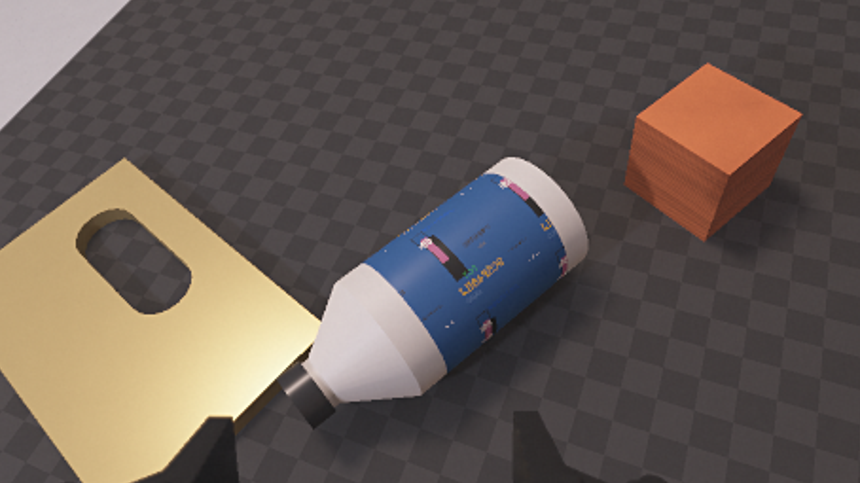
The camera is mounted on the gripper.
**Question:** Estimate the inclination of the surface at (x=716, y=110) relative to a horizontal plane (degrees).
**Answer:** 0

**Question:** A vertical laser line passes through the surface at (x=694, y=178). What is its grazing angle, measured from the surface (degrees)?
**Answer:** 0

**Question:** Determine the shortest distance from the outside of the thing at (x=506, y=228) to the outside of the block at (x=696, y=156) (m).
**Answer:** 0.068

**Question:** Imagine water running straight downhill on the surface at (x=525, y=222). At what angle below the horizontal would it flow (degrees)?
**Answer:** 28

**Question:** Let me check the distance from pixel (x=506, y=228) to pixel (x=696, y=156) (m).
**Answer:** 0.108

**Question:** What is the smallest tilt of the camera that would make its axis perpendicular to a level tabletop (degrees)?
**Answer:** 35

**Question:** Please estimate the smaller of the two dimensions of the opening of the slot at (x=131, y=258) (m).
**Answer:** 0.039

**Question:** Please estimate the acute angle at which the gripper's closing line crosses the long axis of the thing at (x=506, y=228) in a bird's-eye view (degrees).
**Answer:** 39

